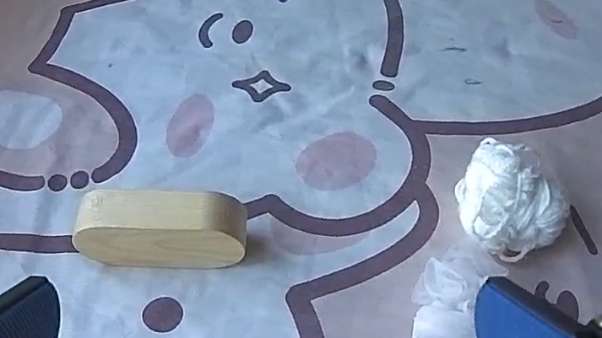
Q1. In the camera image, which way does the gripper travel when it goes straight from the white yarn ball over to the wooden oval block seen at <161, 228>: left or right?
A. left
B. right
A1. A

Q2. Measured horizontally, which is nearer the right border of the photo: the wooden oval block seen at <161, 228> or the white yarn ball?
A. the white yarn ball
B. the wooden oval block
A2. A

